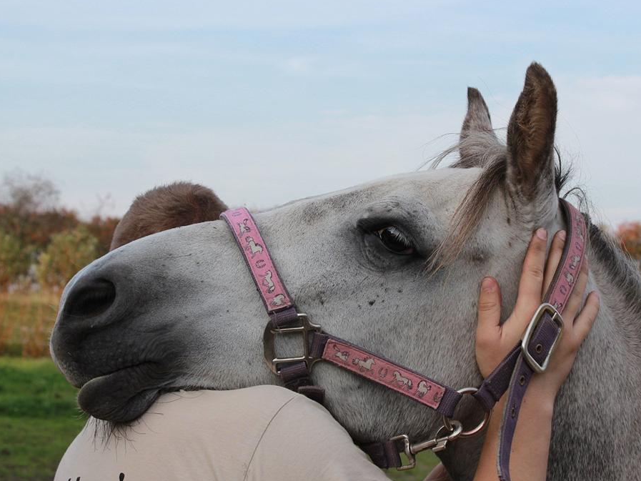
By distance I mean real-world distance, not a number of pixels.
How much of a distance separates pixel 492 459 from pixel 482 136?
1.02 metres

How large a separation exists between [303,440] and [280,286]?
0.44 meters

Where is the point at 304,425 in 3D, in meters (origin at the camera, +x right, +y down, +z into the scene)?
(-0.03, 0.38, 1.55)

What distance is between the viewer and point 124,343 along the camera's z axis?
1.74 m

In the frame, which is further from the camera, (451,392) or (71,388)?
(71,388)

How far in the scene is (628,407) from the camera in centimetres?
202

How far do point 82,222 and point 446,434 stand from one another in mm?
17161

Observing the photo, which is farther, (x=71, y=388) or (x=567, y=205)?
(x=71, y=388)

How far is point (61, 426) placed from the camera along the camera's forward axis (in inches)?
351

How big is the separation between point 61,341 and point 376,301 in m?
0.76

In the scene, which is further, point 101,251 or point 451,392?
point 101,251

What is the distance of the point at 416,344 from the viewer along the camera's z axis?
187 centimetres

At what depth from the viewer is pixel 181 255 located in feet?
6.17

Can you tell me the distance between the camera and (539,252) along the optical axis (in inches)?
74.7

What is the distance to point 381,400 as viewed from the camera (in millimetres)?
1858

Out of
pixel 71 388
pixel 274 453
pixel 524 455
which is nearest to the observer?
pixel 274 453

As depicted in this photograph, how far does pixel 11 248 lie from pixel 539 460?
15.7 metres

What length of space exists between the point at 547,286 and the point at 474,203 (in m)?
0.28

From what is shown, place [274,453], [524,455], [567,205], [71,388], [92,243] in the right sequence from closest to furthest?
[274,453], [524,455], [567,205], [71,388], [92,243]

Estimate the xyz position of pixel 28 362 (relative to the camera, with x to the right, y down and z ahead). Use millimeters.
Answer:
(-4800, 2012, 12291)

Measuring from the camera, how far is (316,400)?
182cm

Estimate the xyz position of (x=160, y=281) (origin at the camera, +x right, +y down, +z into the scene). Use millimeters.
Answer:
(-387, 100, 1806)

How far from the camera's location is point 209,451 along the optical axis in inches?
61.3
